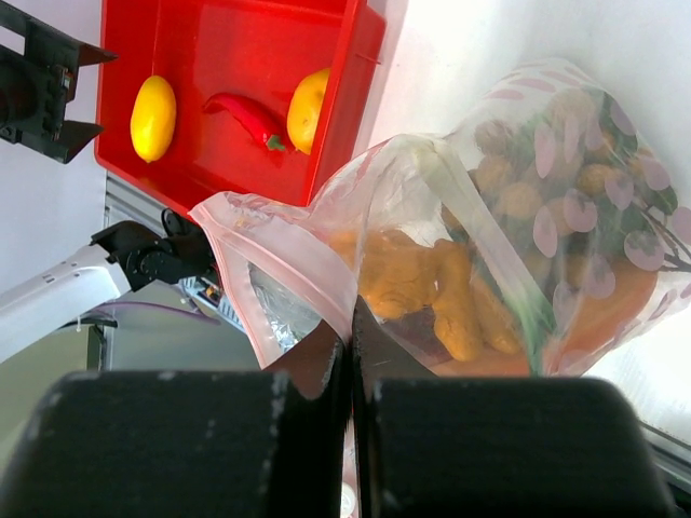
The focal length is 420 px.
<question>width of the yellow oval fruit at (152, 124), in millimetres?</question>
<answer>56 millimetres</answer>
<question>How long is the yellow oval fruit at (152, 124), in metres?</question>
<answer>0.111 metres</answer>
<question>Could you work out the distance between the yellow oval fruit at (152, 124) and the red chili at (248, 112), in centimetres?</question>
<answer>15.2 centimetres</answer>
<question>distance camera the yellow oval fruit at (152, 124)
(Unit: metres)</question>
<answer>0.560 metres</answer>
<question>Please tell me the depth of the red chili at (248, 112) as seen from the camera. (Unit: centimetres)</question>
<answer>50.2 centimetres</answer>
